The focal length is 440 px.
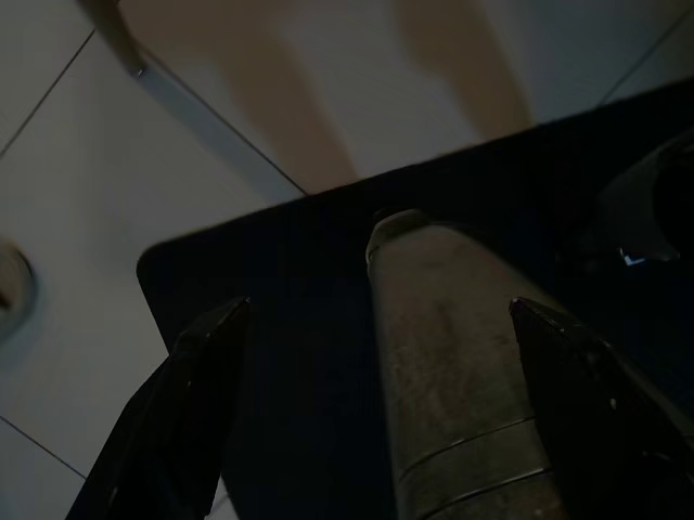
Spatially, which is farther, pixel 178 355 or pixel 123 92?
pixel 123 92

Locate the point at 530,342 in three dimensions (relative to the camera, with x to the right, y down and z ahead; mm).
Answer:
(42, 19, 101)

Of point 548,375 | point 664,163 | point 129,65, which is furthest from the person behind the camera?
point 129,65

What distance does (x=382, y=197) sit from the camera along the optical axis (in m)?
0.58

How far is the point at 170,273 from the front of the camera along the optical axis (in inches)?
23.08

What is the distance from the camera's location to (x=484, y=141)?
57.0 centimetres

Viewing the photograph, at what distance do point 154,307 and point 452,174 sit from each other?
0.44 m

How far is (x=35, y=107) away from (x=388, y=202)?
461mm

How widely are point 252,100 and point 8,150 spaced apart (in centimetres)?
31.3

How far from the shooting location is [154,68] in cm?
54.2

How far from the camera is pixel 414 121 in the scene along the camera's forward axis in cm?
56.3

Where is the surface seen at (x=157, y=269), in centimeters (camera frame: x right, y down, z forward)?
(-25.6, 1.0, 58.4)

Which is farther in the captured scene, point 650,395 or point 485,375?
point 485,375

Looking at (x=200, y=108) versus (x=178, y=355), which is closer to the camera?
(x=178, y=355)

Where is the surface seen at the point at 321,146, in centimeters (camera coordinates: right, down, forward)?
(-3.6, -14.9, 56.7)

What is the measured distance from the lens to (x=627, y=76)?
1.860ft

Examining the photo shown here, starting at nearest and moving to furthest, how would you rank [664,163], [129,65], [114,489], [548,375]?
[114,489]
[548,375]
[664,163]
[129,65]

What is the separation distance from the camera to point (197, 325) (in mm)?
91

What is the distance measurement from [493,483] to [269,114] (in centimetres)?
53.8

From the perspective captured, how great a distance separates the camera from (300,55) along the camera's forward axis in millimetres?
545

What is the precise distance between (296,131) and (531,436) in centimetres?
51.9

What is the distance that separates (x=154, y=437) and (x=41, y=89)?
63.7 centimetres

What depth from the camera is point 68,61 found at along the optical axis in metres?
0.54
